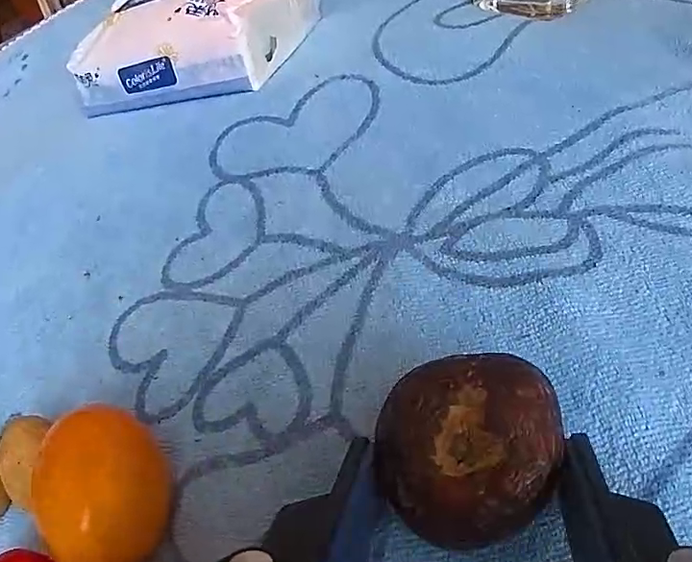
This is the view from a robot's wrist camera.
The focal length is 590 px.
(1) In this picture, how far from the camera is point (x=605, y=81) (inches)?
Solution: Roughly 8.4 in.
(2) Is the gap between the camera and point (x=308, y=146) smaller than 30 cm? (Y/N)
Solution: Y
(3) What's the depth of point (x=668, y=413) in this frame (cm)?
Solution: Depth: 12.1 cm.
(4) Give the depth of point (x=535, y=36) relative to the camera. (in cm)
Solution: 25.1 cm.
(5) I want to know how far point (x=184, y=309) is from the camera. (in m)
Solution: 0.192 m.
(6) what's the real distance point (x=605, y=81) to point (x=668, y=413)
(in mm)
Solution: About 150 mm.
